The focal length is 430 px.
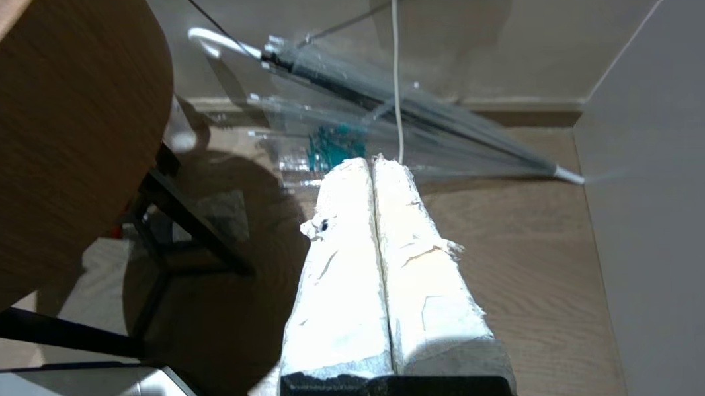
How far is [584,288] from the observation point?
28.51 inches

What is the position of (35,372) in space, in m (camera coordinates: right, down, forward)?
(-0.355, 0.196, 0.455)

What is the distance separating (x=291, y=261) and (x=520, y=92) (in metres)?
0.517

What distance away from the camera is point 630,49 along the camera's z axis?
25.77 inches

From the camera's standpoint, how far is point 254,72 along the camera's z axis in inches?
28.89

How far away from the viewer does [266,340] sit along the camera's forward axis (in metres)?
0.715

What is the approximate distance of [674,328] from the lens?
550 millimetres

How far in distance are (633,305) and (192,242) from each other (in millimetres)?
726

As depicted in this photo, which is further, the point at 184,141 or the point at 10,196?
the point at 184,141

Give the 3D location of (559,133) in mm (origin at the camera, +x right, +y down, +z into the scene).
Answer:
(402, -125, 845)

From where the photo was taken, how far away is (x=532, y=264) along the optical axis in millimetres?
744

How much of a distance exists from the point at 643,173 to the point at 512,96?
0.261 metres

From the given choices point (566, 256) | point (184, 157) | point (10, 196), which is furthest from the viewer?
point (184, 157)

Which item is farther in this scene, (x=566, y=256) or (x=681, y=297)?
(x=566, y=256)

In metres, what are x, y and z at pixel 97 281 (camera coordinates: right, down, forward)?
(-0.472, 0.156, 0.761)

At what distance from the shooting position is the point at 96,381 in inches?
17.75

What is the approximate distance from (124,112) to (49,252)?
0.371 feet

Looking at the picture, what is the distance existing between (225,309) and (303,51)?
0.457 m

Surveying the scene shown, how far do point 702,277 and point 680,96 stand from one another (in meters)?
0.222

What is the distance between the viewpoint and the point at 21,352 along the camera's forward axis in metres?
0.708

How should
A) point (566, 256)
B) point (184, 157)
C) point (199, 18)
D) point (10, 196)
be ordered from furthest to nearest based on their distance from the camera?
point (184, 157), point (566, 256), point (199, 18), point (10, 196)

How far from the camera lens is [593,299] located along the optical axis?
717 millimetres

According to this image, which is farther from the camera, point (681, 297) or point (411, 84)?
point (411, 84)
